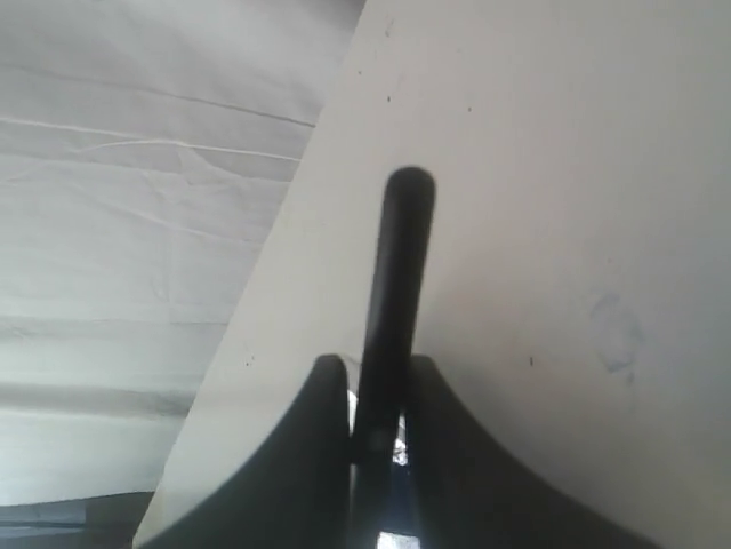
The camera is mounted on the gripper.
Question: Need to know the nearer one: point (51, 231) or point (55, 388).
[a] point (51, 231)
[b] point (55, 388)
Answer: [a]

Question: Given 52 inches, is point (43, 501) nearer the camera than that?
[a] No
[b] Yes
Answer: [a]

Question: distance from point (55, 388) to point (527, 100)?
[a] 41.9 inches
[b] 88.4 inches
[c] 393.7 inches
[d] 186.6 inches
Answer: [a]

